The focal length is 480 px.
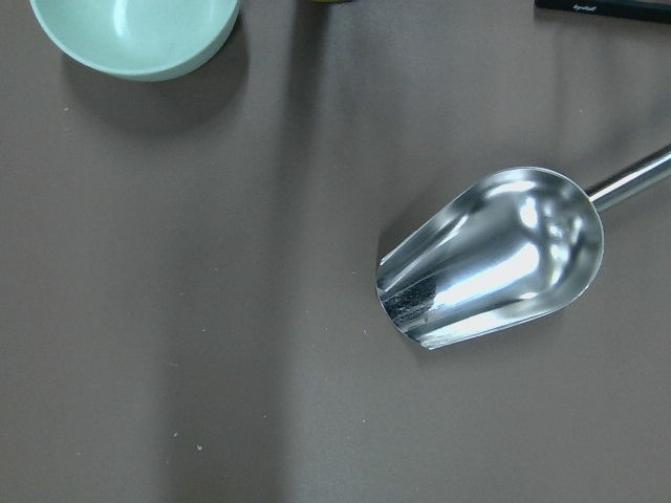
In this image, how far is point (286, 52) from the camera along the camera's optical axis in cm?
35.2

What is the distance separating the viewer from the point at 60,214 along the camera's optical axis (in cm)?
34.7

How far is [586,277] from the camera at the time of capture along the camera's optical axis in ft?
1.002

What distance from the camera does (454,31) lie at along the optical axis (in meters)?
0.353

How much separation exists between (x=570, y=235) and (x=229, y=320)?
0.238m

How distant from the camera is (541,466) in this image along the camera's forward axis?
0.341m

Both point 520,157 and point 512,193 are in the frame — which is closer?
point 512,193

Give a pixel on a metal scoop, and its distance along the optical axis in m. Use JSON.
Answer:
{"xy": [493, 258], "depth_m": 0.327}

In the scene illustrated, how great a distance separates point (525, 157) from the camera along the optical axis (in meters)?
0.350

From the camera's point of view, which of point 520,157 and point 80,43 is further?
point 520,157

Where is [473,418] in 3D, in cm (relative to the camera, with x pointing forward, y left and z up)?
(34.2, -9.6, -11.9)

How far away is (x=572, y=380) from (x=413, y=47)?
0.869ft

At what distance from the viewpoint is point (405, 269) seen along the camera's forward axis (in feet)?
1.090

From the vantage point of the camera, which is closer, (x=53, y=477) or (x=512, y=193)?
(x=512, y=193)

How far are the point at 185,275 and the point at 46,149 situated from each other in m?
0.136

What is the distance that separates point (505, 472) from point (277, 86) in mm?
319

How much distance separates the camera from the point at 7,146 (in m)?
0.349

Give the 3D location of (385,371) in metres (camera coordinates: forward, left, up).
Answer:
(0.344, -0.034, -0.086)
